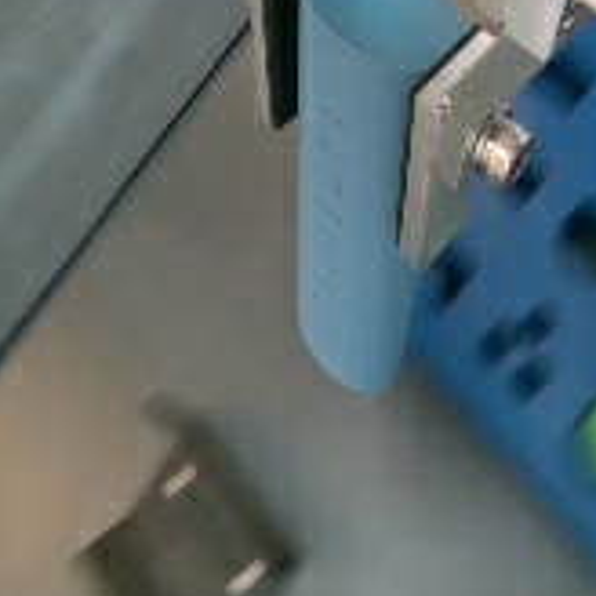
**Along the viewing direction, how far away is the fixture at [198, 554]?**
43 cm

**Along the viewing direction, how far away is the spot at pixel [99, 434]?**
47 cm

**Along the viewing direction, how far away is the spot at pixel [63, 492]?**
47 cm

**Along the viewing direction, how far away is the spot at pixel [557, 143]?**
38 cm

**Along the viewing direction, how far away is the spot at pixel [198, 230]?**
50 cm

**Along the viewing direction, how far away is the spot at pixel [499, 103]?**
10 cm

